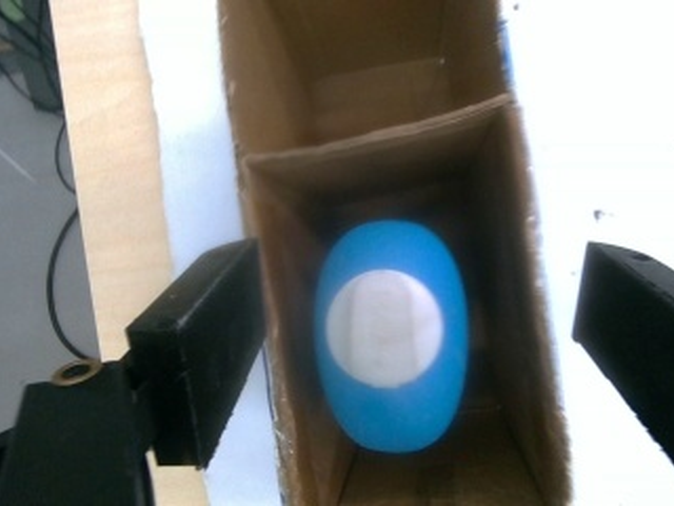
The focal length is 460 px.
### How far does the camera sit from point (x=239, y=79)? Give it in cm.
17.3

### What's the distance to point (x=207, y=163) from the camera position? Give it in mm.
350

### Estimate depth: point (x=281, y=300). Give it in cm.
17.8

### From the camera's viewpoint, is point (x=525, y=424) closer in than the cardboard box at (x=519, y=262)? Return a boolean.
False

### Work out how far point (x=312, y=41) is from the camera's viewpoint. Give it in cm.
27.4

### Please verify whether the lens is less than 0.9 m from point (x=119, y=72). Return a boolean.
True

